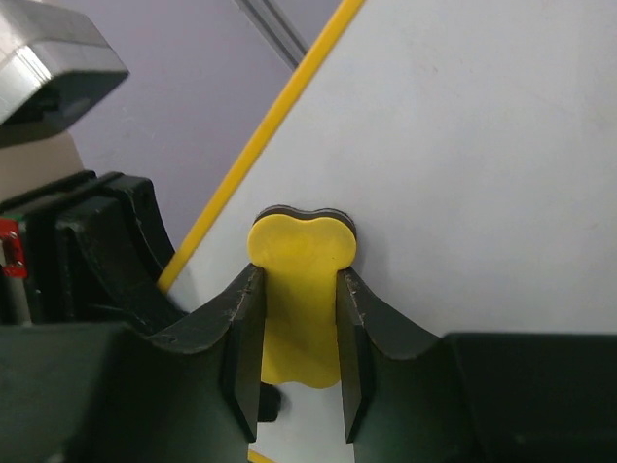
Question: How far into the scene is pixel (188, 106), counting from the camera in cm? No need to be exact. Return JSON.
Answer: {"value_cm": 45}

Question: What's the depth of pixel (332, 279) in this frame in cm? No need to be exact. Return JSON.
Answer: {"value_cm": 13}

Question: So how far away from us is pixel (88, 279) in this picture in cm? No need to be exact. Return JSON.
Answer: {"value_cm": 13}

Question: how far away is pixel (316, 333) from the camera in this shot
Measure in cm. No need to be exact. Return JSON.
Answer: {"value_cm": 14}

Question: What's the 3D distance pixel (18, 70) to pixel (316, 333) in cm? No need to be exact. Return JSON.
Answer: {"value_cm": 12}

Question: What is the depth value of pixel (423, 134) in cm? No need to be exact. Return JSON.
Answer: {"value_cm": 14}

